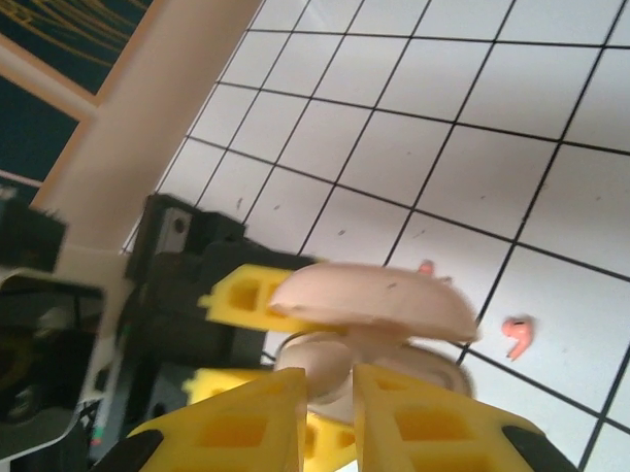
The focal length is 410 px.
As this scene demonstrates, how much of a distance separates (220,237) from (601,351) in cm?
28.7

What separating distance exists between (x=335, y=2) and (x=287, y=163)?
0.26 meters

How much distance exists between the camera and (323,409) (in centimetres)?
10.6

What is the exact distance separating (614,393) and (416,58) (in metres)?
0.38

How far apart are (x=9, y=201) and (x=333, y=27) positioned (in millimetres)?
546

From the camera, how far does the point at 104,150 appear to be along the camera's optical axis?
632 mm

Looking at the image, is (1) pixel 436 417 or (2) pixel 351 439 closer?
(1) pixel 436 417

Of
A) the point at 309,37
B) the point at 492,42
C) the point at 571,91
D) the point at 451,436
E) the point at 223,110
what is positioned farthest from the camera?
the point at 223,110

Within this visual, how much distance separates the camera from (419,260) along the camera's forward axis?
38.3 centimetres

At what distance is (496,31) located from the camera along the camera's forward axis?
0.42m

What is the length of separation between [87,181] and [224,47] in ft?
1.02

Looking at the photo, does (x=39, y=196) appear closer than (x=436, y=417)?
No

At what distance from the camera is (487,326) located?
334mm

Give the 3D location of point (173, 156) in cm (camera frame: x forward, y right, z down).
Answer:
(64.2, -22.2, -12.6)

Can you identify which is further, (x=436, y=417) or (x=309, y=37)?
(x=309, y=37)

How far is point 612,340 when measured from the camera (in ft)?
0.95

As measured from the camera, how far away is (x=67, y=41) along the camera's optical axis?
0.56 metres

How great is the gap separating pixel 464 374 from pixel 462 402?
0.03 metres

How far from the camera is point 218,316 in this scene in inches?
5.07

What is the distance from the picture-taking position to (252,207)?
1.694 feet

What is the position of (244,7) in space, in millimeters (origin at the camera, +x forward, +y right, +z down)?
(727, -125, -409)

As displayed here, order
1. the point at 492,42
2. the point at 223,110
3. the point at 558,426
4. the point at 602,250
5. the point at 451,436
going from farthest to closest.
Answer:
the point at 223,110 > the point at 492,42 > the point at 602,250 > the point at 558,426 > the point at 451,436

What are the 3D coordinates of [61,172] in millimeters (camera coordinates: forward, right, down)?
(598, -373, -93)
